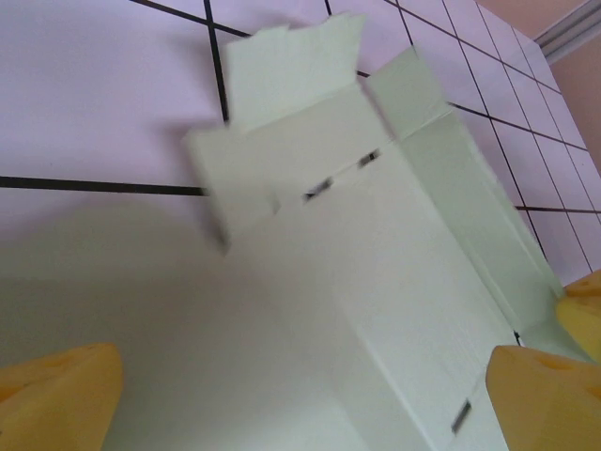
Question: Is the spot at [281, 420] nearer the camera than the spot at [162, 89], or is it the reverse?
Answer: the spot at [281, 420]

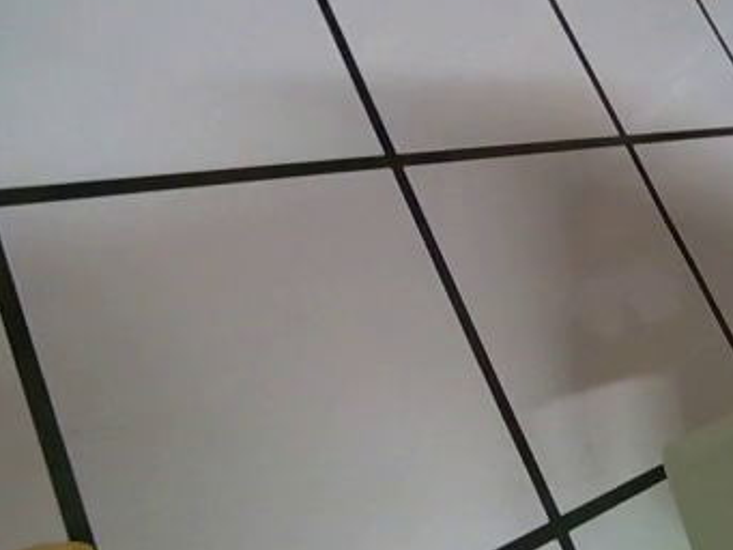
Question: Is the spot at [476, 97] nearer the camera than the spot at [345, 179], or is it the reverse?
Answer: the spot at [345, 179]

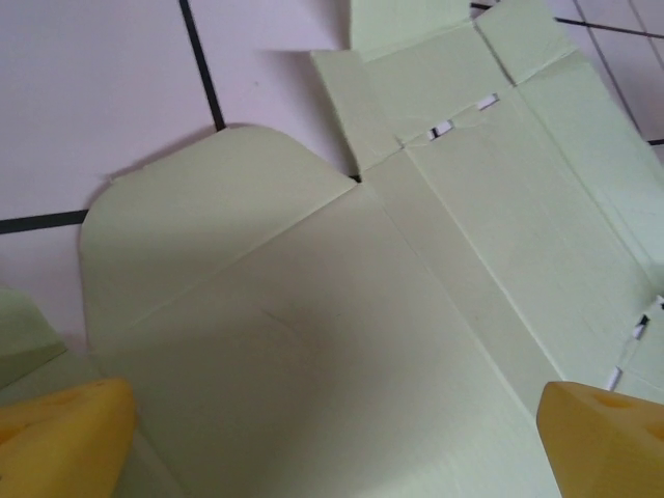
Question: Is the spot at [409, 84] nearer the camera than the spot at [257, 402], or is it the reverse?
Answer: the spot at [257, 402]

